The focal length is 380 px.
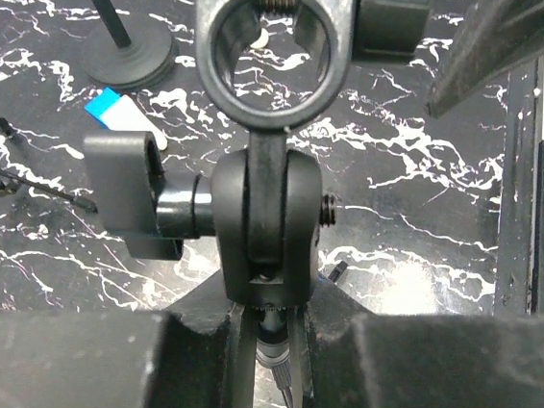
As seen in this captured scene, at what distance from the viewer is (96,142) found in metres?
0.08

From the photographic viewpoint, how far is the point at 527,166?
364mm

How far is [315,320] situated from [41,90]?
0.47 meters

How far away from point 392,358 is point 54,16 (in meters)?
0.58

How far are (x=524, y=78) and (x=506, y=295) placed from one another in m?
0.24

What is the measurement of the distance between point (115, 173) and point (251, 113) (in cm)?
3.3

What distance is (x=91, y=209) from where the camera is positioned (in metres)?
0.36

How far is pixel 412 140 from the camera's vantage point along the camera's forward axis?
1.231 ft

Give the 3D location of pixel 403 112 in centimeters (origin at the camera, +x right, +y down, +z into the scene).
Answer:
(13.7, -9.6, 38.9)

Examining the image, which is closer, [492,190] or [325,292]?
[325,292]

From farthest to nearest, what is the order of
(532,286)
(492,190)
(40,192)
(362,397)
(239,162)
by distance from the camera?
(40,192) → (492,190) → (532,286) → (239,162) → (362,397)

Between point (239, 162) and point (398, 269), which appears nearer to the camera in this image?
point (239, 162)

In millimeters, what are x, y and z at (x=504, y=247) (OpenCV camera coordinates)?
(207, 39, 330)

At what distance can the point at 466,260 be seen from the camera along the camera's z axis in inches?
12.87

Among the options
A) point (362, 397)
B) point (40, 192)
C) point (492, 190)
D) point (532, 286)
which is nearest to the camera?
point (362, 397)

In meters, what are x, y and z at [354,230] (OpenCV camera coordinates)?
(0.075, 0.024, 0.343)

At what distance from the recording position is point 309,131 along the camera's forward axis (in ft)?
1.27

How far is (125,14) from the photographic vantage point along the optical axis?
1.485ft

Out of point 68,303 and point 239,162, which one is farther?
point 68,303

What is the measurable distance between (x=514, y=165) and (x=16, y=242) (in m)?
0.49

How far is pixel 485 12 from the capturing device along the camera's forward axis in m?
0.12

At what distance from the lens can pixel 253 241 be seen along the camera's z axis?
0.245 feet

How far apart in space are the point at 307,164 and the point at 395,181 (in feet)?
1.01
